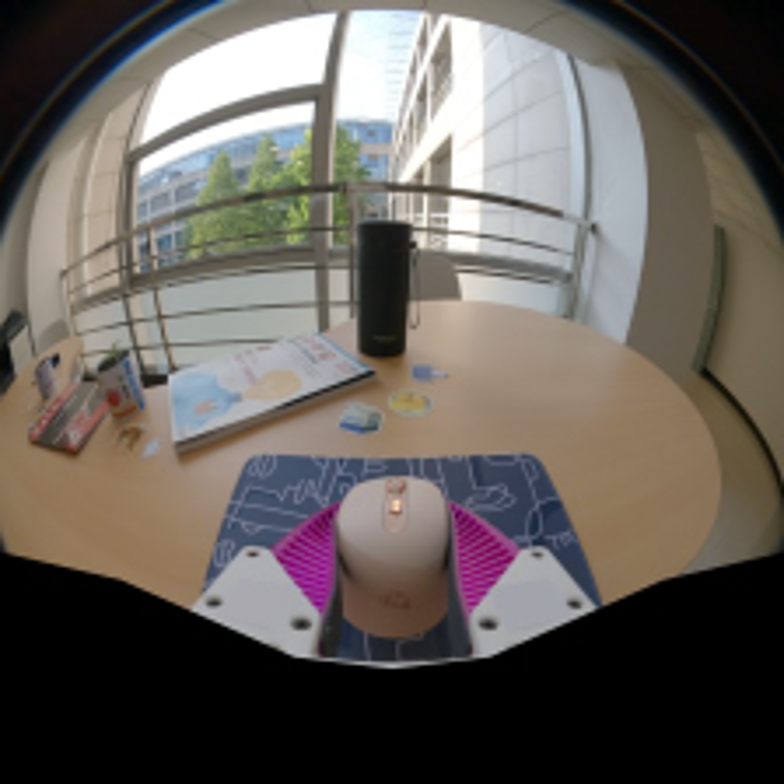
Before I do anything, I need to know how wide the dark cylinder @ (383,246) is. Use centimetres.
7 cm

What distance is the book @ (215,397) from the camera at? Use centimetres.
36 cm

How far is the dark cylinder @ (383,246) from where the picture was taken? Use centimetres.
40 cm

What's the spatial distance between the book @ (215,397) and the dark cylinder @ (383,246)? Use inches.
12 in

